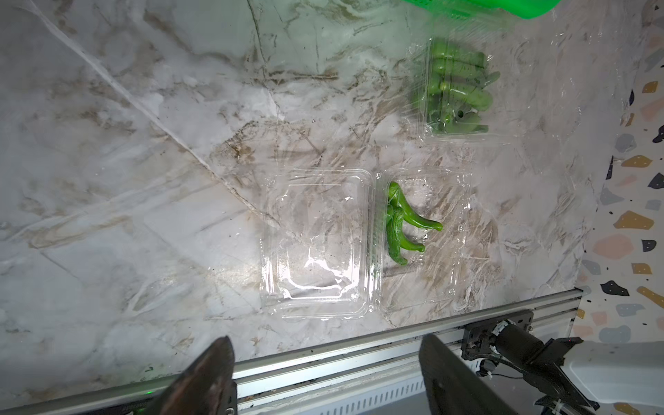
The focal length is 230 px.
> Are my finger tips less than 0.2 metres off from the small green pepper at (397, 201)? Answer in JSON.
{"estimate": false}
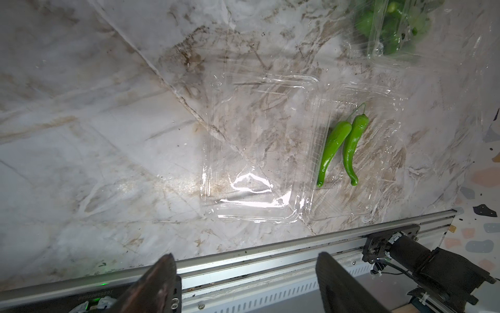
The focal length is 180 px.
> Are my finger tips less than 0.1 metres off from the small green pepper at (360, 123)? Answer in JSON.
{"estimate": false}
